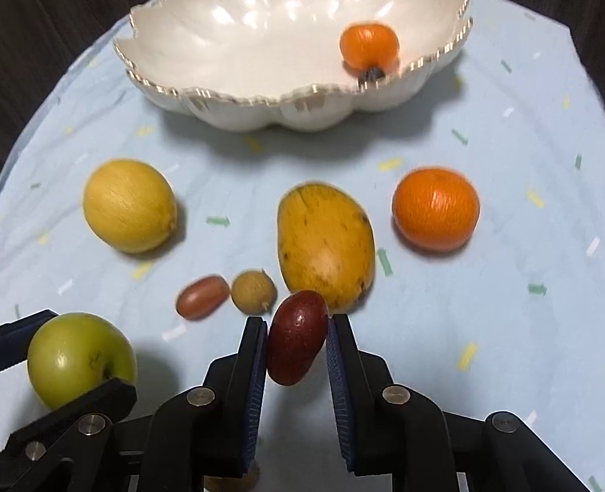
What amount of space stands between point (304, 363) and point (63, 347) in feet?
0.30

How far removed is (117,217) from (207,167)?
80 millimetres

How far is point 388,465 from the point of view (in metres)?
0.07

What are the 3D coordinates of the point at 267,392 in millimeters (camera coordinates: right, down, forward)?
(-17, 73, 171)

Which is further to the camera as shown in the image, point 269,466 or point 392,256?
point 392,256

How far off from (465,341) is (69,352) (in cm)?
17.8

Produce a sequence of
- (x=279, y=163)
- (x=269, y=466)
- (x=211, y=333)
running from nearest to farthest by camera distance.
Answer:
(x=269, y=466) → (x=211, y=333) → (x=279, y=163)

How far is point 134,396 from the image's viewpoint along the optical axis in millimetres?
120

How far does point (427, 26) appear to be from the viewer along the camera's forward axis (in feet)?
0.82

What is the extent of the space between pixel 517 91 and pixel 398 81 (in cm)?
14.2

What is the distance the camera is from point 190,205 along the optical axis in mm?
228

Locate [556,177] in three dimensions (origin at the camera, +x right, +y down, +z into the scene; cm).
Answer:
(17.1, -4.4, 19.9)

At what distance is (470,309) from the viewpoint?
175 millimetres

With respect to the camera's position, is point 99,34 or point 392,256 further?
point 99,34

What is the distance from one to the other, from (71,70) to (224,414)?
0.47 metres

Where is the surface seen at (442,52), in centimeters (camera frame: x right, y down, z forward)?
(8.7, -11.7, 18.9)

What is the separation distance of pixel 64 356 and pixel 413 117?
0.25 m

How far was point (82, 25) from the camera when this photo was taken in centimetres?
62.6

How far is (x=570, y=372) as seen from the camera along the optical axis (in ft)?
0.48

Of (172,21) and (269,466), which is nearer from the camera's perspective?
(269,466)

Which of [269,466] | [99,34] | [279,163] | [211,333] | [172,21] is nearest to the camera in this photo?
[269,466]

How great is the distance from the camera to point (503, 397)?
15.0 centimetres

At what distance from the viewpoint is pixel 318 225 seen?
17.4 centimetres
